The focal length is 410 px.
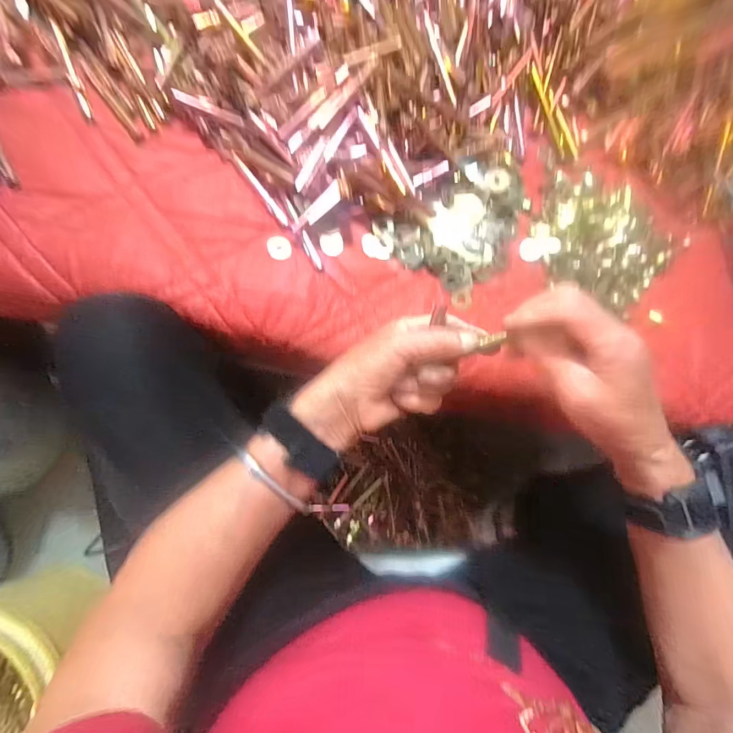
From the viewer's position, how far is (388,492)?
2.205ft

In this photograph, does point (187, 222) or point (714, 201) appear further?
point (714, 201)

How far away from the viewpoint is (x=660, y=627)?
11.64 inches

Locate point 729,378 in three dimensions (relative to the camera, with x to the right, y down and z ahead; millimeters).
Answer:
(390, 13, 440)

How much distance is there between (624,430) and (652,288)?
27.3cm

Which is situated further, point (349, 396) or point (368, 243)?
point (368, 243)

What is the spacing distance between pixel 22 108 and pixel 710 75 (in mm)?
711

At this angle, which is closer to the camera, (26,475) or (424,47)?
(424,47)

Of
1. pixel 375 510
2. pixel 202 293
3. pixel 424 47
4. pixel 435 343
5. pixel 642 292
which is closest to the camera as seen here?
pixel 435 343

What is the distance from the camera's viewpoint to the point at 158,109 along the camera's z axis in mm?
401

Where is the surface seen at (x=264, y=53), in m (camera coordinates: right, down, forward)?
(-0.093, -0.286, 0.375)

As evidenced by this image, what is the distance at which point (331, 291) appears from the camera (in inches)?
15.58

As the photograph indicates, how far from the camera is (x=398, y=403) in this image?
31.6 cm

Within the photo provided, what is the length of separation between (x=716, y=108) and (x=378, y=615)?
633mm

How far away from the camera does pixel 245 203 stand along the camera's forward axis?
39.8 cm

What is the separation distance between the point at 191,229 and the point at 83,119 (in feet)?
0.475

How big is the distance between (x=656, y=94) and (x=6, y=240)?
68.1cm

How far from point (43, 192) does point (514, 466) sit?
0.751m

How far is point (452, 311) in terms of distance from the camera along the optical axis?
410 millimetres

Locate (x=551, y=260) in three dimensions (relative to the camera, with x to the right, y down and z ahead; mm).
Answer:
(197, -114, 437)

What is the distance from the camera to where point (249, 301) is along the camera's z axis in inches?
14.92

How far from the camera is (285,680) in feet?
0.808

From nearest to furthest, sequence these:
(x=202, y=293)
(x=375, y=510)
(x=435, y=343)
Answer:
(x=435, y=343), (x=202, y=293), (x=375, y=510)
